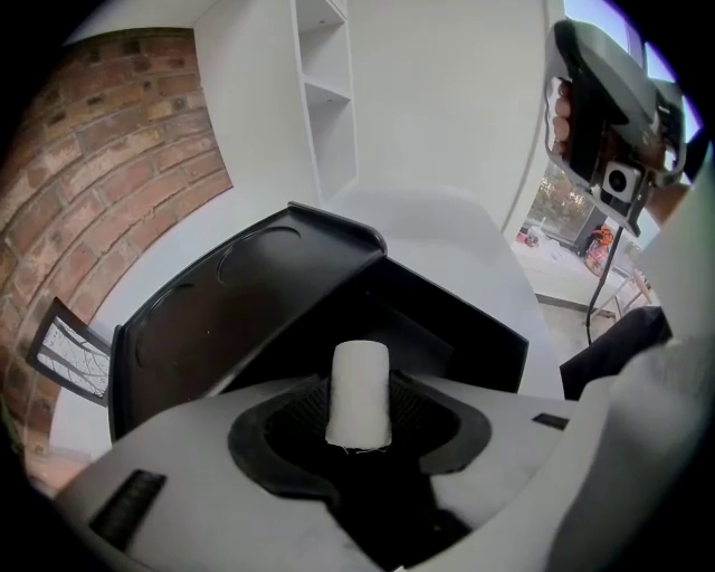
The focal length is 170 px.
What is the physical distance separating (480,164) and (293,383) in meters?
0.96

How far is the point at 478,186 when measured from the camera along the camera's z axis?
61.2 centimetres

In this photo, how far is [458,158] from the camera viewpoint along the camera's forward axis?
563 mm

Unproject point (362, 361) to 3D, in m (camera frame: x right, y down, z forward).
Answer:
(0.002, 0.044, 0.094)

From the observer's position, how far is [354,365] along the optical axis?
0.304ft

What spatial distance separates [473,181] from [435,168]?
191 mm

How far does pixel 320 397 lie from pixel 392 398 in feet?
0.14

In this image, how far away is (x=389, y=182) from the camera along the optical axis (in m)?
0.67

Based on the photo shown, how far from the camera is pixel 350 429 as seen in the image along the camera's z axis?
0.252ft

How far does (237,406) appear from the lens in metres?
0.04

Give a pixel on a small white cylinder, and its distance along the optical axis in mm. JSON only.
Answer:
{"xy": [359, 391], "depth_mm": 86}

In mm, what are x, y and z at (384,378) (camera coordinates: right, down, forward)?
(16, 56, 93)

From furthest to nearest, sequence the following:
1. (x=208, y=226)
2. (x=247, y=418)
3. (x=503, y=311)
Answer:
(x=208, y=226) > (x=503, y=311) > (x=247, y=418)

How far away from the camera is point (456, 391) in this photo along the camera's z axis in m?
0.06

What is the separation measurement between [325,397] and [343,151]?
683mm

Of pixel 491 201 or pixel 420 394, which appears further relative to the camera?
pixel 491 201

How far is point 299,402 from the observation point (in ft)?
0.20
